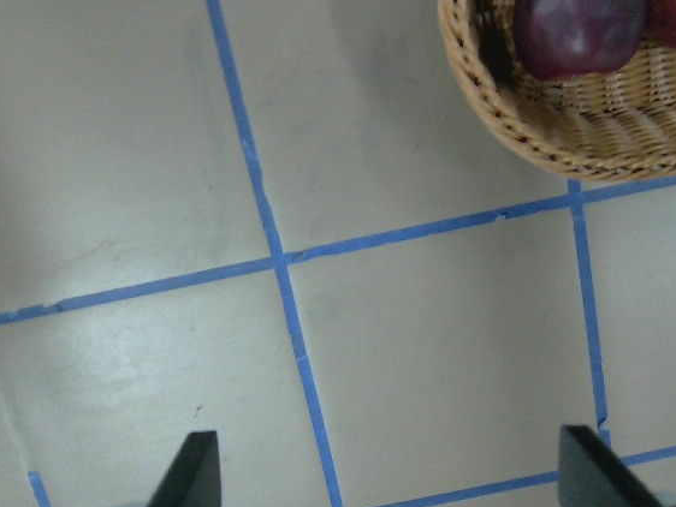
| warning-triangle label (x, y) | not found |
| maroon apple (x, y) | (580,10) |
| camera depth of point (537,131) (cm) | 36 |
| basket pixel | (535,132) |
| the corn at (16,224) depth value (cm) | not found |
